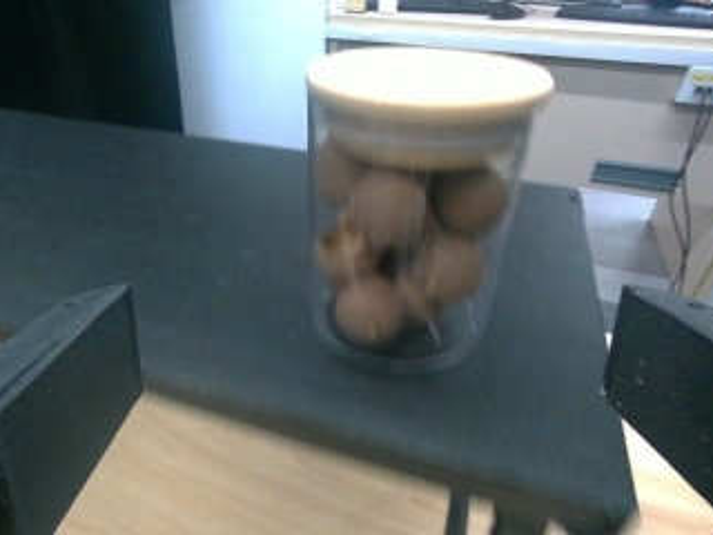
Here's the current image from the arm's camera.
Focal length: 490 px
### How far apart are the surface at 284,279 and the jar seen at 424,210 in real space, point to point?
3.6 inches

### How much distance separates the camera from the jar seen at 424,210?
5.5 inches

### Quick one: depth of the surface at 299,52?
60.3 inches

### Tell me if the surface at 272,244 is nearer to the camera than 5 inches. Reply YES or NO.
NO

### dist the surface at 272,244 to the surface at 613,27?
57.1 inches

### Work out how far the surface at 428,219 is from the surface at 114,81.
62.4 inches

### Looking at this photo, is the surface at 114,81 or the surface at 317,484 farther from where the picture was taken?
the surface at 114,81

